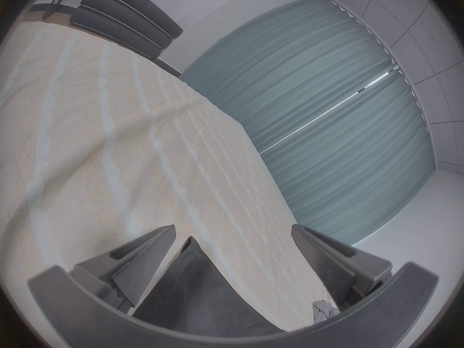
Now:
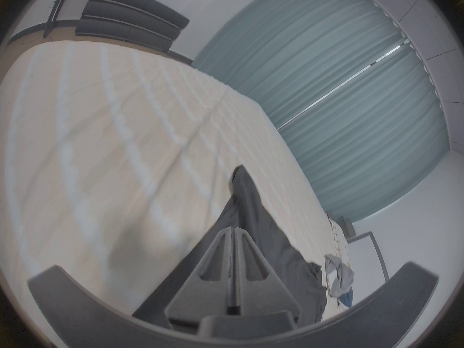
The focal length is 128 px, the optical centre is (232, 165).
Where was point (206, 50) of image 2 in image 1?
[196, 65]
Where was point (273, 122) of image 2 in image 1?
[255, 145]
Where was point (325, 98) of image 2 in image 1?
[312, 124]
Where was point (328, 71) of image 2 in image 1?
[317, 96]
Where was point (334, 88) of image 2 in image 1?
[322, 113]
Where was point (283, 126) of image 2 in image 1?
[266, 151]
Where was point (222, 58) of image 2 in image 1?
[210, 75]
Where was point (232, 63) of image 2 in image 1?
[219, 81]
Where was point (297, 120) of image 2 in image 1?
[282, 145]
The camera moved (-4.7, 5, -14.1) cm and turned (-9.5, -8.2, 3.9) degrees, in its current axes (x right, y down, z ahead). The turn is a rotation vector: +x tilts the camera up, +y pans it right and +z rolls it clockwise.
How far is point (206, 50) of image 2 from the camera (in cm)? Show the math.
Same point in image 1: (196, 65)
Lens distortion: too large to triangulate
Depth by eye ~ 149.9 cm
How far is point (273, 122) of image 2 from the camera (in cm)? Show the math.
Same point in image 1: (255, 145)
Lens distortion: small
Corrected for the turn = (255, 145) rotated by (9.5, 8.2, -3.9) degrees = (274, 119)
Disparity in y = 119 - 122 = -3 px, too small to triangulate
Depth by eye ~ 140.5 cm
